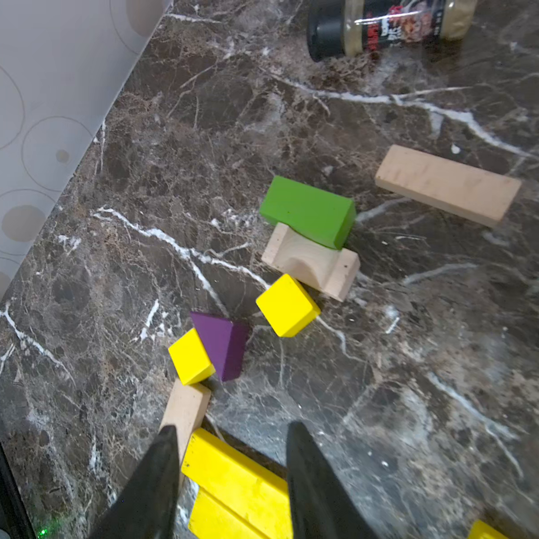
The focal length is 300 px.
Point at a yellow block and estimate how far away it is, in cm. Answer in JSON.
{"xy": [243, 485], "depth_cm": 21.0}
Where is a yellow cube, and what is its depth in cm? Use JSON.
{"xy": [288, 307], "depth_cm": 20.4}
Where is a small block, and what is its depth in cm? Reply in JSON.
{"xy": [318, 212], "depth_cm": 20.7}
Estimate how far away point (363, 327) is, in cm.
20.9
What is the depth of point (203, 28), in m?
0.336
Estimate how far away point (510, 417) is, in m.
0.167
